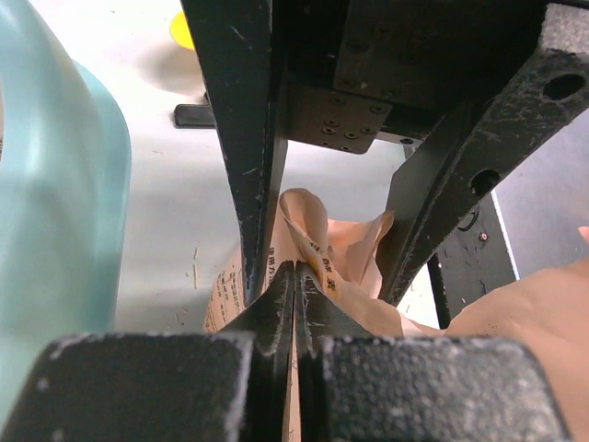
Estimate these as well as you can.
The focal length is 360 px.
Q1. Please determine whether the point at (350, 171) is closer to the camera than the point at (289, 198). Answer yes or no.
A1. no

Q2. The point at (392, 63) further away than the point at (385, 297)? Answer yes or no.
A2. no

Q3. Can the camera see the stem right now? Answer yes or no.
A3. no

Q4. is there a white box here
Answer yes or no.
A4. no

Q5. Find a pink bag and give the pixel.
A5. (352, 243)

